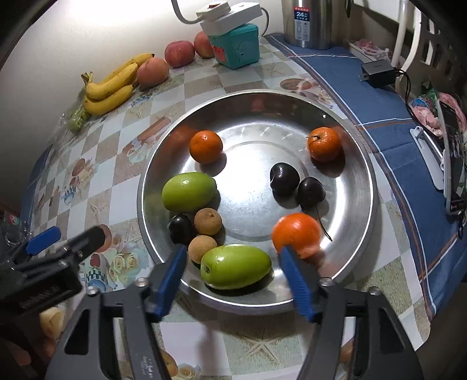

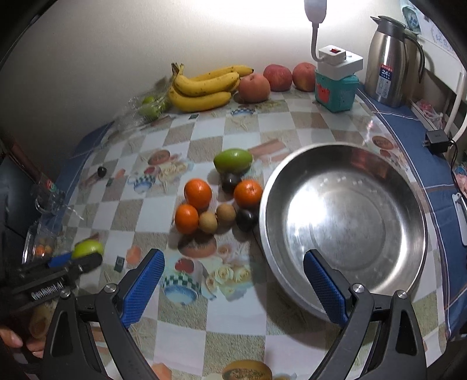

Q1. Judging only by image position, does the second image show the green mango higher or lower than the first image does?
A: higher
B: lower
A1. A

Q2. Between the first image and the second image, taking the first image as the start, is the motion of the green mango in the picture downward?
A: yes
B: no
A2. B

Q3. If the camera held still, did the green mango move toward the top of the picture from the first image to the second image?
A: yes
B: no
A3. A

